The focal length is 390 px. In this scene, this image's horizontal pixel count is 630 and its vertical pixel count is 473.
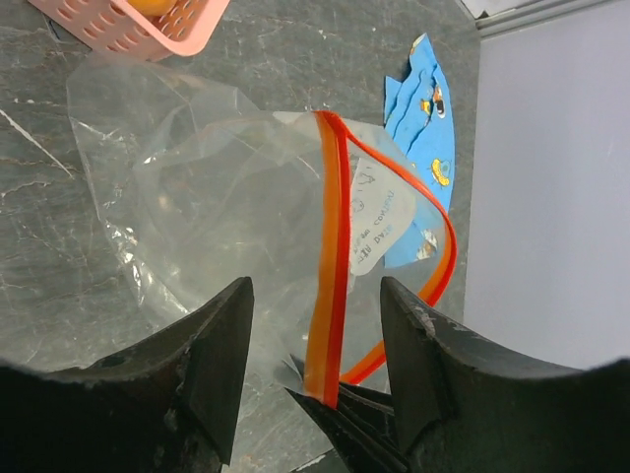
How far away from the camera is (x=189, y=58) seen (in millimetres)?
313

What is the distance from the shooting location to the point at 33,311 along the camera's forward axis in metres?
0.243

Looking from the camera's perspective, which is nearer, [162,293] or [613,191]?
[162,293]

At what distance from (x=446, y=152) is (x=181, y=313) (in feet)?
1.614

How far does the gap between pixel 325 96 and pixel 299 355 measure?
0.337 metres

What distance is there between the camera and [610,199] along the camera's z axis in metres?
0.654

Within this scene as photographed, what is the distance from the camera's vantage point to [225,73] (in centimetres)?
33.9

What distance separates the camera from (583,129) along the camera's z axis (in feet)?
2.249

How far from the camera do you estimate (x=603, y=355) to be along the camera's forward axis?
2.129ft

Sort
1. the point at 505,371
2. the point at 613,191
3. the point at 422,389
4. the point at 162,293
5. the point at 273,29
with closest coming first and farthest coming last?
the point at 505,371 < the point at 422,389 < the point at 162,293 < the point at 273,29 < the point at 613,191

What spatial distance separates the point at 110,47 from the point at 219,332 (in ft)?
0.782

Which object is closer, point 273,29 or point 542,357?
point 273,29

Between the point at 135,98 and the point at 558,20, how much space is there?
0.796 metres

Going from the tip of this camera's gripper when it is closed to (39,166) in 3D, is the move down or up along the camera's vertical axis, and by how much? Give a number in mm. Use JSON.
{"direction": "up", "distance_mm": 64}

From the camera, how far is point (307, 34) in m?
0.412

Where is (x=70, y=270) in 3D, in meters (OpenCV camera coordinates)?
(-0.169, 0.023, 0.257)

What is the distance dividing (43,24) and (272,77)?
0.619 feet

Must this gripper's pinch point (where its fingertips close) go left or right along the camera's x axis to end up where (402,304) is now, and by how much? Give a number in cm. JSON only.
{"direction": "right", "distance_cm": 2.6}

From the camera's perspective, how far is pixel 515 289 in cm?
74.3

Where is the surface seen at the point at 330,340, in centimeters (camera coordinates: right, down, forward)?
(0.3, 3.7, 13.5)

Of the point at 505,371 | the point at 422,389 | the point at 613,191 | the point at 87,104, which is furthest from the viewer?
the point at 613,191

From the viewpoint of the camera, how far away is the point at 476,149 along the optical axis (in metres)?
0.799

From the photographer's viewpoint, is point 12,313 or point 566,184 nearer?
point 12,313

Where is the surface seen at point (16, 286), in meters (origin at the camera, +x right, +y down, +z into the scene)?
(-0.189, 0.031, 0.235)

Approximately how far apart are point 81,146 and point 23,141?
3.2 cm

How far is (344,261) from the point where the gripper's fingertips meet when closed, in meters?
0.025

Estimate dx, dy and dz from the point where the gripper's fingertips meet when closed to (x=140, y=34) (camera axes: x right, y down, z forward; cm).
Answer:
(-10.2, -13.5, 7.0)
